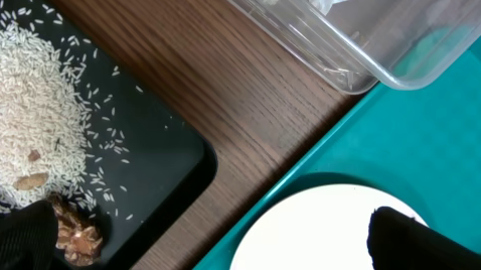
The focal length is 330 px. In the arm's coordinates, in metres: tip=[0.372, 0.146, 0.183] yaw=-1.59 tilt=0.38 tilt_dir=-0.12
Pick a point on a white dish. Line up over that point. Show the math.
White dish: at (304, 244)
Where the gripper would land: (204, 125)
Offset right in the image ≈ 0.090 m
Offset up in the image ≈ -0.106 m
Image right, in the arm's axes = (cos(yaw), sin(yaw)) = (cos(-1.59), sin(-1.59)) = (-0.019, -1.000)
Image up, in the arm's axes = (-sin(yaw), cos(yaw)) = (1.000, -0.019)
Move = offset right × image right + offset up × image up = 0.090 × (-0.019, -1.000) + (-0.106) × (1.000, -0.019) = (-0.108, -0.088) m
New position = tip + move = (0.372, 0.146) + (-0.108, -0.088) = (0.264, 0.058) m
Length of the move = √((-0.108)² + (-0.088)²) = 0.139 m
Lined up before the move (within 0.02 m)? 0.139 ≥ 0.02, so no
